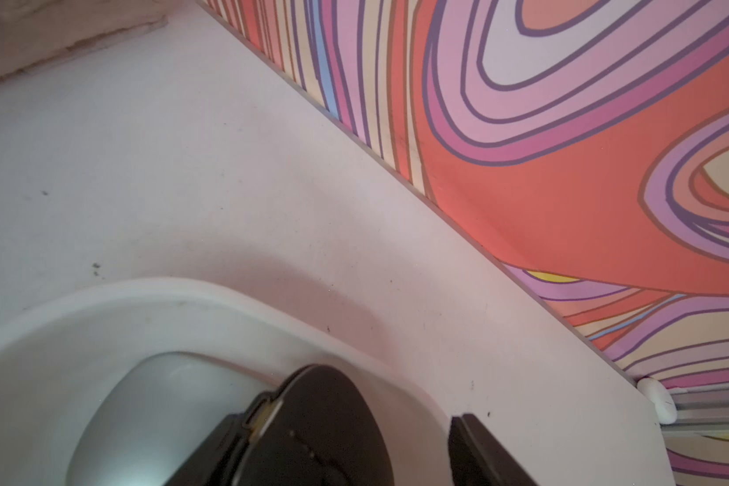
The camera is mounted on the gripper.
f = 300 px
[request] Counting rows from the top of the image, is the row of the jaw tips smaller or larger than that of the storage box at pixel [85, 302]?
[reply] Larger.
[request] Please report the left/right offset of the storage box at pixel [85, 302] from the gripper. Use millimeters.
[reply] 73 millimeters to the left.
